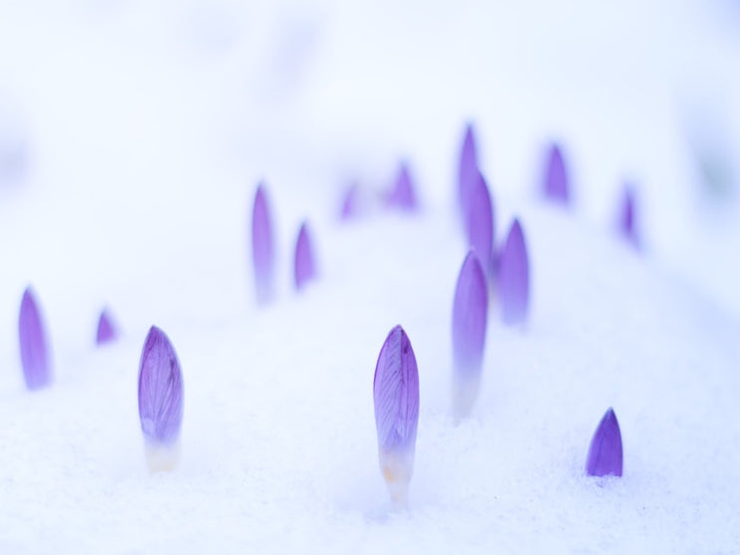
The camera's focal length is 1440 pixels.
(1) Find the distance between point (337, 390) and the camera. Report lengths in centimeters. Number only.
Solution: 42.6
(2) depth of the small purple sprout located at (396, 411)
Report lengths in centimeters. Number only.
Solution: 37.5
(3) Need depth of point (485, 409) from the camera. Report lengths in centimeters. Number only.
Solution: 42.6
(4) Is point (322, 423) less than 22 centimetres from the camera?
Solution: No.
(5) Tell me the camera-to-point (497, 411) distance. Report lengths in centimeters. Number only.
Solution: 42.6
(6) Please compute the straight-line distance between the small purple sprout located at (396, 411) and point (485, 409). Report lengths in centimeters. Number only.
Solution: 5.7
